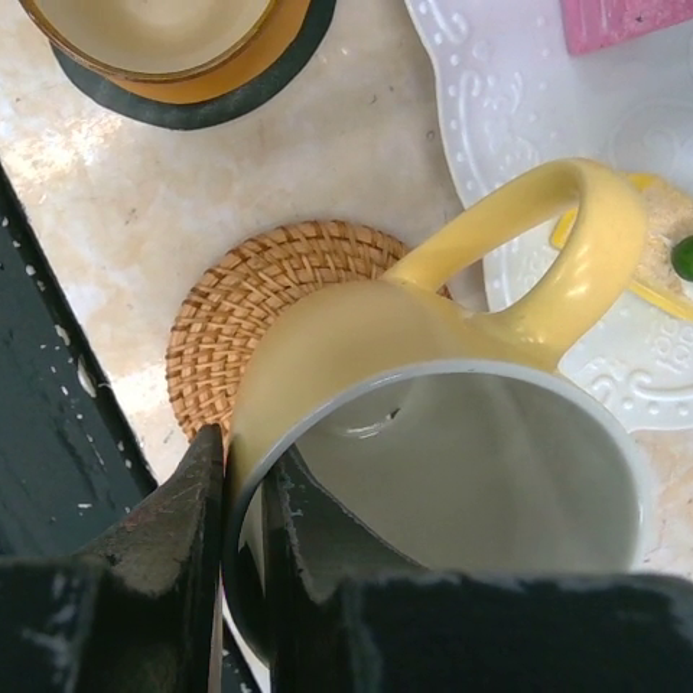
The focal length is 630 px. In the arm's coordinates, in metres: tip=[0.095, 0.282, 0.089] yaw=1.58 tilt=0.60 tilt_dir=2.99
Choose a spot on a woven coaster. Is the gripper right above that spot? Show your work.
Woven coaster: at (305, 256)
Spot straight below the gripper: (230, 352)
Error right in the picture ≈ 0.025 m
Error up in the picture ≈ 0.033 m
Picture right, in the arm's axes = (cos(yaw), sin(yaw)) = (cos(1.58), sin(1.58)) = (-0.009, 1.000)
Picture up, in the arm's axes = (-sin(yaw), cos(yaw)) = (-1.000, -0.009)
Move = error right × picture right + error up × picture up = 0.025 × (-0.009, 1.000) + 0.033 × (-1.000, -0.009) = (-0.033, 0.025) m
Goal = tip + move = (0.095, 0.282) + (-0.033, 0.025) = (0.062, 0.307) m
Length of the move = √((-0.033)² + 0.025²) = 0.041 m
Lined up (within 0.02 m)? 0.041 ≥ 0.02, so no
